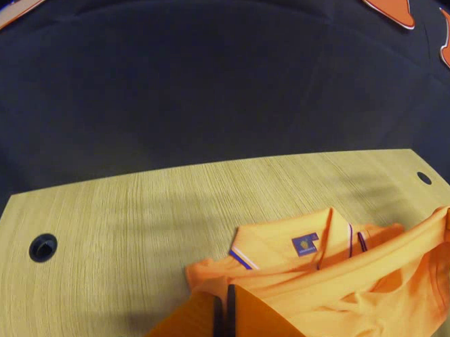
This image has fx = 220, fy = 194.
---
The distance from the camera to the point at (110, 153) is 30.7 centimeters.
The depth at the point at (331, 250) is 25.0 centimeters.
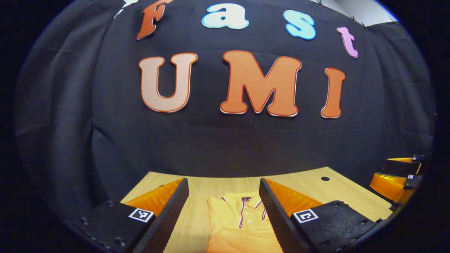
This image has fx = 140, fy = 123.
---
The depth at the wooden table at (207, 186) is 65.0 centimeters.
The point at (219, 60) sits 58.1 centimeters from the camera.
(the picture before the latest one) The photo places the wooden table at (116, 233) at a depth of 26.5 centimeters.
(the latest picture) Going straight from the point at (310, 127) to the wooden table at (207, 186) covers 63.8 centimeters.
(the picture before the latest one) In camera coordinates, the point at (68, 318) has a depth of 14.8 centimeters.
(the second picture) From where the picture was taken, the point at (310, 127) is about 66.7 centimeters away.
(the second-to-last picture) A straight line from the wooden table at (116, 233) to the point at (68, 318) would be 15.9 centimeters long.
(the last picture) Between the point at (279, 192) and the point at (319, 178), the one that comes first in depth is the point at (279, 192).
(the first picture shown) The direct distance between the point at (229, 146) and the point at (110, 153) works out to 19.3 centimeters.
